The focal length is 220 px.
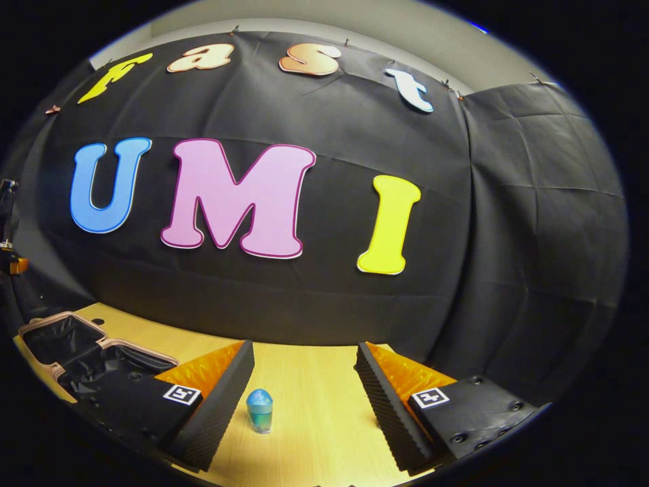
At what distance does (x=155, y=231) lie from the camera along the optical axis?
42.7cm

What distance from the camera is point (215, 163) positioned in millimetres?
436

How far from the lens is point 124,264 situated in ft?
1.375

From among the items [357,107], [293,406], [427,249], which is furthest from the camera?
[427,249]

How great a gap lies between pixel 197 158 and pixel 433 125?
30.08 inches

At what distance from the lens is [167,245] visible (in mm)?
442

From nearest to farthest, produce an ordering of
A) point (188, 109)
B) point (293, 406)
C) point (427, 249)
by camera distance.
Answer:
point (293, 406), point (188, 109), point (427, 249)

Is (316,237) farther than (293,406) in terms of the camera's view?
Yes

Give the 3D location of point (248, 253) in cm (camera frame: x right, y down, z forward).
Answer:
(-18.3, 2.6, 49.7)

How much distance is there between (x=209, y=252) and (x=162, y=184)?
0.239m

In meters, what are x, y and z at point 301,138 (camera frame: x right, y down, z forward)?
(-0.053, -0.301, 0.487)

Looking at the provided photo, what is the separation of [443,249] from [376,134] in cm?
45.8

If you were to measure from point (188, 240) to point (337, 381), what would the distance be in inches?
21.73

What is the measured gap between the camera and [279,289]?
0.539 m

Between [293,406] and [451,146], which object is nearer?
[293,406]

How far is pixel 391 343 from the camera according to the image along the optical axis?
26.41 inches

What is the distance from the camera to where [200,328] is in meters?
0.535

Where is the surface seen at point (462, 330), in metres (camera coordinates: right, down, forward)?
(0.523, 0.357, 0.624)

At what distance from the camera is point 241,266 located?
0.502m

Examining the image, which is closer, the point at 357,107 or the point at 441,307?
the point at 357,107

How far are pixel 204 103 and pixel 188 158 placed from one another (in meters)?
0.203

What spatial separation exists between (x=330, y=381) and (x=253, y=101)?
2.812 ft

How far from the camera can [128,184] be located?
0.371m
